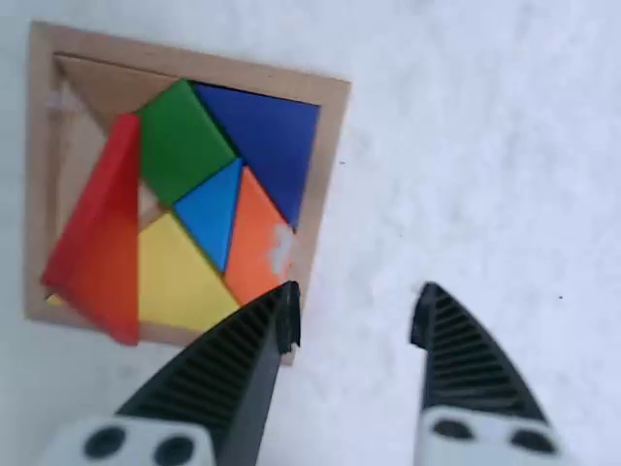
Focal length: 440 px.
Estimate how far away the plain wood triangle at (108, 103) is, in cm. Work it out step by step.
Physical span ≈ 2.4 cm
Endpoints: (104, 128), (116, 66)
Apparent span = √((116 − 104)² + (128 − 66)²) = 63 px
Distance from the camera = focal length × physical span / apparent span = 440 × 2.4 / 63 = 16.8 cm
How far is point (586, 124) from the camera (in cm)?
17.0
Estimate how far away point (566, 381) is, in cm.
19.6
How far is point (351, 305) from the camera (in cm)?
19.1
